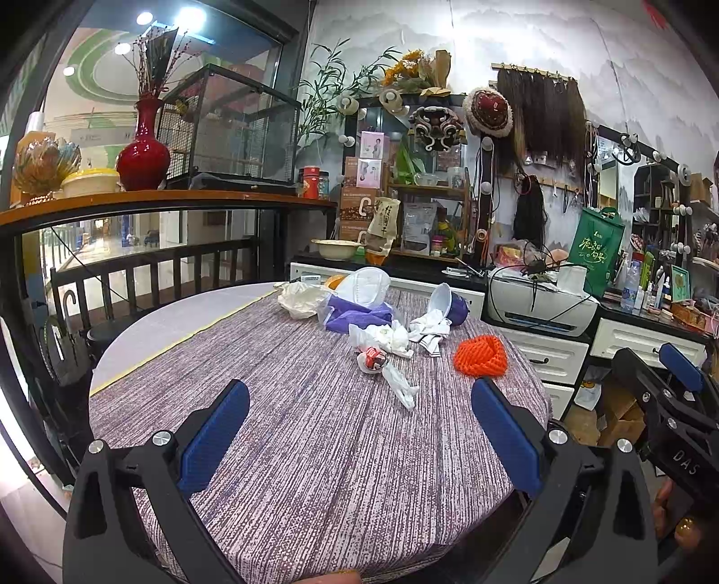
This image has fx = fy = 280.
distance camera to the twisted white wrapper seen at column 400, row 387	12.3 in.
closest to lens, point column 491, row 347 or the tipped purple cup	Point column 491, row 347.
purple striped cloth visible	True.
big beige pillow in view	False.
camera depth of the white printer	30.1 in.
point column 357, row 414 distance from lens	11.5 in.
